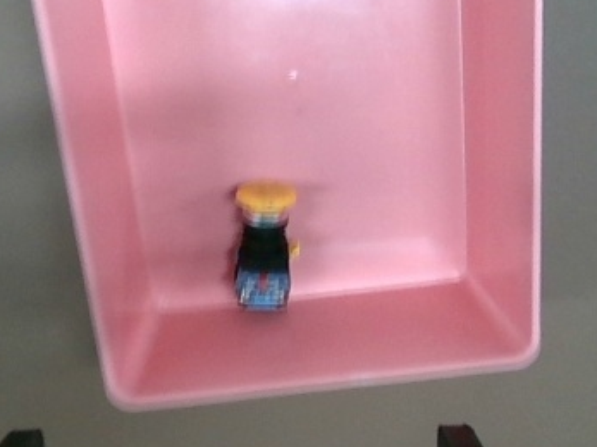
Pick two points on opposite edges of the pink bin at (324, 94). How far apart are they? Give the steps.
Real size ≈ 24.0 cm
Edges: (52, 94), (539, 94)
Size in the image = 539 - 52 = 487 px
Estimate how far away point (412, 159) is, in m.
0.438
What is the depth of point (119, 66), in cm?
41.7
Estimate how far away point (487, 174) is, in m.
0.401
